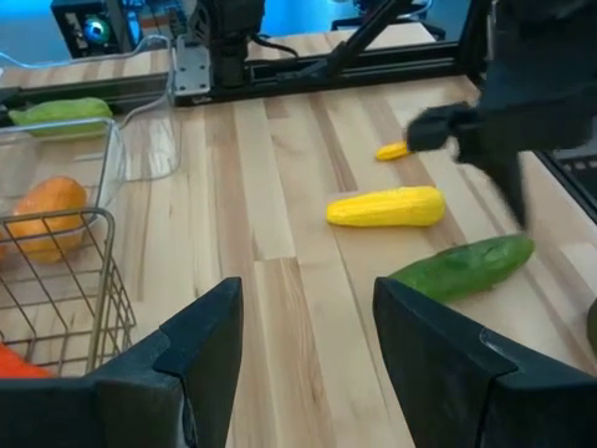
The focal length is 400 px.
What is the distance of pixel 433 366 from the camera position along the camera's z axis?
0.076m

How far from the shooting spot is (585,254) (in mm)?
420

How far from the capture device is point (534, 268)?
407 millimetres

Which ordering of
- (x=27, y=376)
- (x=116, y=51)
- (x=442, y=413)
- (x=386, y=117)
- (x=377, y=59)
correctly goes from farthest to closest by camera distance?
(x=116, y=51) → (x=377, y=59) → (x=386, y=117) → (x=27, y=376) → (x=442, y=413)

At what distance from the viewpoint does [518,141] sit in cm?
22.3

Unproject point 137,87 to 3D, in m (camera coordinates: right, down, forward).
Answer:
(-0.251, -0.212, 0.609)

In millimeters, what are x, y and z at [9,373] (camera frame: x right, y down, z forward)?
(-229, 119, 299)

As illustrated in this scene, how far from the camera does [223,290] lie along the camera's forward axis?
96mm

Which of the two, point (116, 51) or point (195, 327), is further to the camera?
point (116, 51)

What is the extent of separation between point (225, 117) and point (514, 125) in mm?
430

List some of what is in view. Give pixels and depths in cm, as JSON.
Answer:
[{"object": "cucumber", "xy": [458, 266], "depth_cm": 36.6}]

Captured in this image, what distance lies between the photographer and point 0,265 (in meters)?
0.397

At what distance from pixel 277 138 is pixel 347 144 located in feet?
0.304

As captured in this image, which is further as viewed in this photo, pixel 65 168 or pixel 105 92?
pixel 105 92

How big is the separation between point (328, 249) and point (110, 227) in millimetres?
219

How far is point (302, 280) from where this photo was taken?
1.297 ft

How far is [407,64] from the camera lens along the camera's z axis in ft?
2.118

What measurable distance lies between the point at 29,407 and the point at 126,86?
0.669 meters
